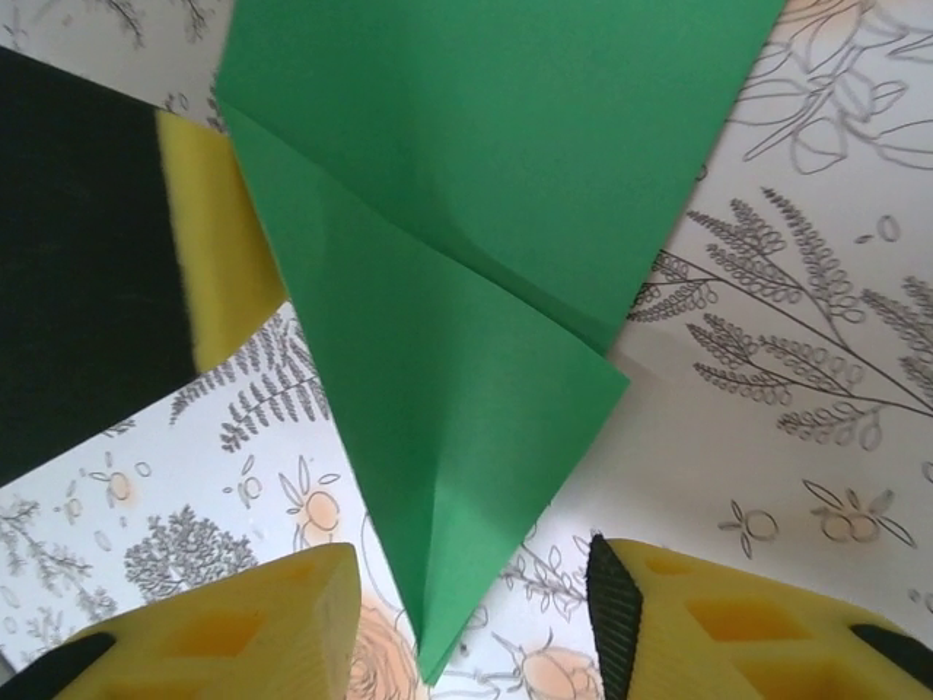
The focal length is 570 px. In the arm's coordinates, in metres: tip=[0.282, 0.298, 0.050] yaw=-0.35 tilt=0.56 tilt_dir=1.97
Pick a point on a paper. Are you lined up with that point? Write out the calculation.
Paper: at (452, 438)
Where the gripper would land: (539, 504)
Offset right in the image: about -0.019 m
Offset up in the image: about 0.014 m
Image right, in the arm's axes = (cos(yaw), sin(yaw)) = (cos(-0.35), sin(-0.35)) = (0.939, -0.343)
Image up, in the arm's axes = (-sin(yaw), cos(yaw)) = (0.343, 0.939)
Move = offset right * image right + offset up * image up = -0.019 * (0.939, -0.343) + 0.014 * (0.343, 0.939) = (-0.013, 0.020) m
Target = tip + move = (0.282, 0.298) + (-0.013, 0.020) = (0.269, 0.318) m
Distance to move = sqrt((-0.013)^2 + 0.020^2) = 0.024 m
Lined up (within 0.02 m)? 0.024 >= 0.02, so no
